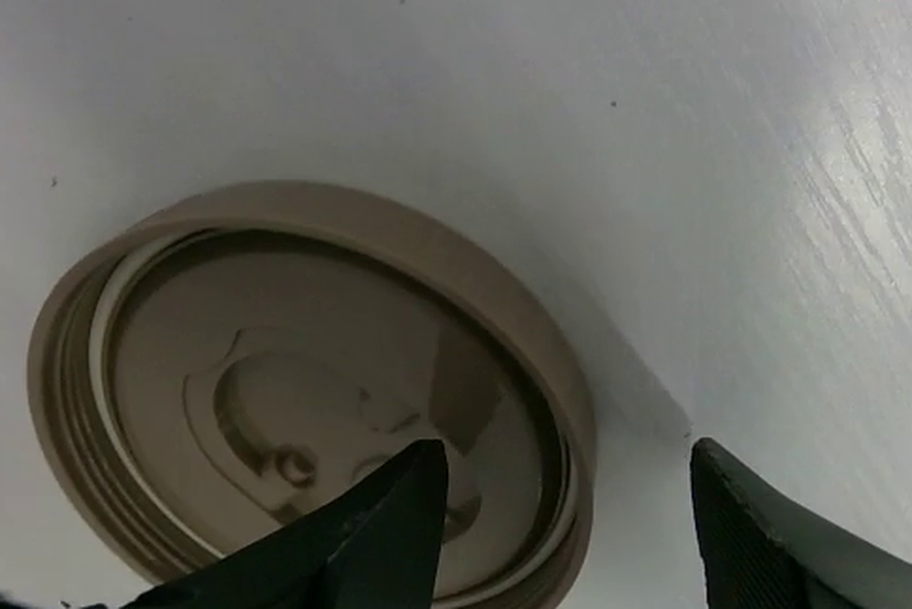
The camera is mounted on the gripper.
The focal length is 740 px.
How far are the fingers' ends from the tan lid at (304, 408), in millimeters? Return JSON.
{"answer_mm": 55}
